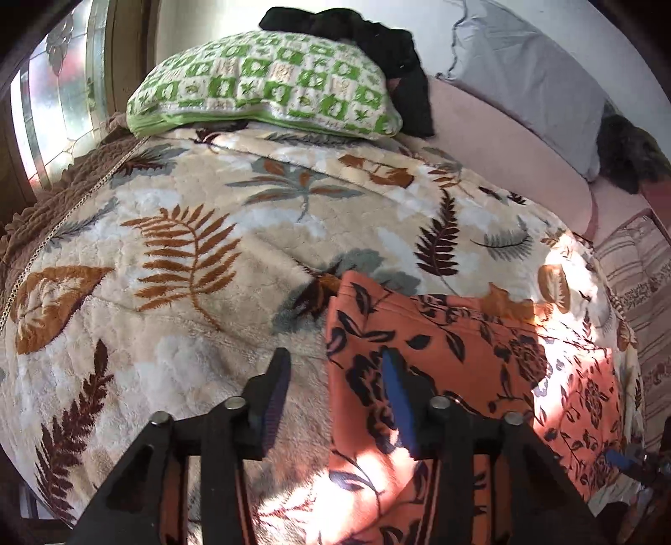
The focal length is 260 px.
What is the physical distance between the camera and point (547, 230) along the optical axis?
46.5 cm

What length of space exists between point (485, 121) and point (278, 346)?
64.4 cm

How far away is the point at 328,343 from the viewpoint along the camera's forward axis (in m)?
0.171

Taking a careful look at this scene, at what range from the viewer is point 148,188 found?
0.259 meters

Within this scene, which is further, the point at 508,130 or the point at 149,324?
the point at 508,130

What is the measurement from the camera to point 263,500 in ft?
0.380

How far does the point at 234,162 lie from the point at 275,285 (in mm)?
230

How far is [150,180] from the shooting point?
0.882 ft

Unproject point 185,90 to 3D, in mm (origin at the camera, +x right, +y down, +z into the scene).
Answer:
(-231, -308, 260)

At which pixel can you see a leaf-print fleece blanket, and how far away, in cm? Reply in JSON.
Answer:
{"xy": [201, 235], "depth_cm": 23.1}

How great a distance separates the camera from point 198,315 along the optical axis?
169mm

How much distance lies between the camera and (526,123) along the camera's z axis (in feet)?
1.475

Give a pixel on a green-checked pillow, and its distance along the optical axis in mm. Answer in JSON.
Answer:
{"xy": [267, 84], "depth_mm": 294}

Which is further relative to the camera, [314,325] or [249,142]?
[249,142]

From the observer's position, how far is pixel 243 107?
32.0cm

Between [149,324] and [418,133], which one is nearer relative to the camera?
[149,324]

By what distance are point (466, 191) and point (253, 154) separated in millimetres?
393

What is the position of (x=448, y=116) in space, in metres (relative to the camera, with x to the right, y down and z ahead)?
(0.250, -0.379, 0.433)

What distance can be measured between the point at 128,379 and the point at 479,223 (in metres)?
0.500

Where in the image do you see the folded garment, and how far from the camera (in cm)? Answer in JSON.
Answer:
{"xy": [460, 356], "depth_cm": 18.9}
